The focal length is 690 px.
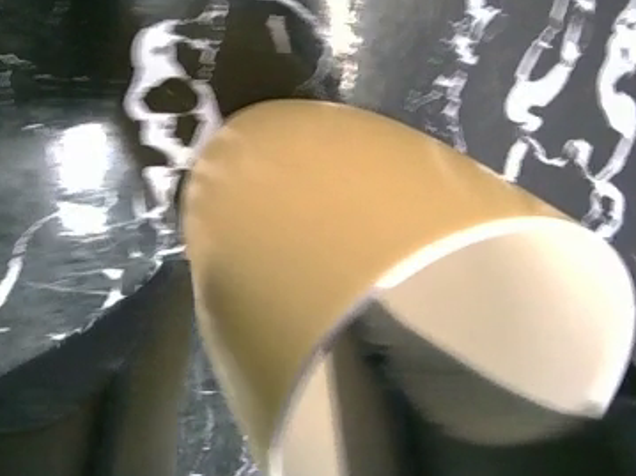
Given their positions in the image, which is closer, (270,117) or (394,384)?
(394,384)

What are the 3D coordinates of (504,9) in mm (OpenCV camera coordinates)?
(59, -73, 221)

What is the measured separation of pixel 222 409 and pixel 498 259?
0.420 ft

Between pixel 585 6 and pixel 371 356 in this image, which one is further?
pixel 585 6

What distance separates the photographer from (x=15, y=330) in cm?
20.2

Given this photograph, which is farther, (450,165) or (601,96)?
(601,96)

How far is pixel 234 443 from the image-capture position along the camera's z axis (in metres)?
0.265

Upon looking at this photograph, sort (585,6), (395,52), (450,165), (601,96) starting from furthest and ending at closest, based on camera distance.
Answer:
1. (601,96)
2. (585,6)
3. (395,52)
4. (450,165)

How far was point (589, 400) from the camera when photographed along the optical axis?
0.156 metres

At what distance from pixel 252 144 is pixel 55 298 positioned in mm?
82

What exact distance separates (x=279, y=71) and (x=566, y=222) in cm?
10.2

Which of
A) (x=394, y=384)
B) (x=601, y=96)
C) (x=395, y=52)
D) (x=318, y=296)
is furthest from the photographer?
(x=601, y=96)

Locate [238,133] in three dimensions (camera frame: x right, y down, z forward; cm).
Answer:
(-2.1, -2.8, 18.2)

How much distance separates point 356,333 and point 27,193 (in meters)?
0.116

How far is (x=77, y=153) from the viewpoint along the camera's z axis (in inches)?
7.24

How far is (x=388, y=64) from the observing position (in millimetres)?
213

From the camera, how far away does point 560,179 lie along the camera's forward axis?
0.884 feet

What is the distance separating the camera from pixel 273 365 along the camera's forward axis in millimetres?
121

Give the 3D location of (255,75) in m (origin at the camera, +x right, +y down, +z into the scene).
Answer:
(-0.018, -0.047, 0.196)

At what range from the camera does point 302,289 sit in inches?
4.80

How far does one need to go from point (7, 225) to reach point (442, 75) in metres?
0.140

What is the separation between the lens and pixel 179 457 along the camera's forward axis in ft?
0.840

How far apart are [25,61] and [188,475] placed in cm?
16.6
